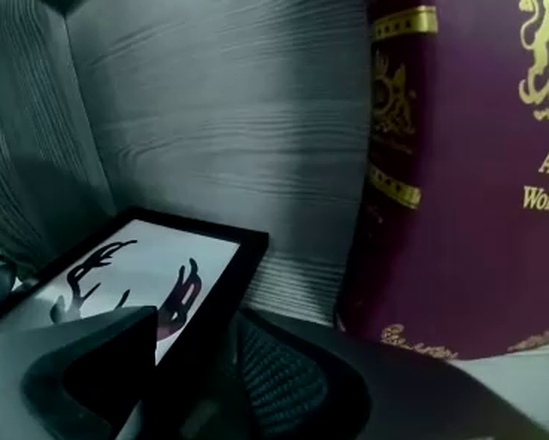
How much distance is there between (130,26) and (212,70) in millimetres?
81

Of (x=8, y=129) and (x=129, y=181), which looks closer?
(x=8, y=129)

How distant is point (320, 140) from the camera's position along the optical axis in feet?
0.43

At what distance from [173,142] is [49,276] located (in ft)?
0.46

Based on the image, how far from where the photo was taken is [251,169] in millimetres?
151

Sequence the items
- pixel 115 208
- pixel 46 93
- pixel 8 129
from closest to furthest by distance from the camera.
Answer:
1. pixel 8 129
2. pixel 46 93
3. pixel 115 208

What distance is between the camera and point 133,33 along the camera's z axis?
111 millimetres

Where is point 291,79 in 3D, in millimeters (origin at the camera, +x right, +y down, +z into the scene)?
(13, -77, 116)

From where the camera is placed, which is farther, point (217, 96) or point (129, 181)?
point (129, 181)

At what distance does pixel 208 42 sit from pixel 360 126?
10.2 centimetres

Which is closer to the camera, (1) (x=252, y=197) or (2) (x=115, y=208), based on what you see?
(1) (x=252, y=197)

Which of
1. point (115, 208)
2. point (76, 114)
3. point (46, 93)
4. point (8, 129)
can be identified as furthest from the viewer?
point (115, 208)

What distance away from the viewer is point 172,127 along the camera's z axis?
14.8 cm

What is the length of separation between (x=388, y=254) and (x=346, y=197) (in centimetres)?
6.6

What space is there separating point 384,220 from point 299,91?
0.271ft

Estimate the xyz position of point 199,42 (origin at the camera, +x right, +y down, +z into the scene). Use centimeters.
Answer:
(-3.9, -11.1, 11.2)

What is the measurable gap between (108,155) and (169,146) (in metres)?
0.09

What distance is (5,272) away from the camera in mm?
73

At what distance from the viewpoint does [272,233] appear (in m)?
0.17

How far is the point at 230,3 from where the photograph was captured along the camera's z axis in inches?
3.81

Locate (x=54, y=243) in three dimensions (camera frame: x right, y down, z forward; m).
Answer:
(-0.201, 0.028, 0.145)

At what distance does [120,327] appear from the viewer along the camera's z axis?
2.51 inches

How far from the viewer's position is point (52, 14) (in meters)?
0.09
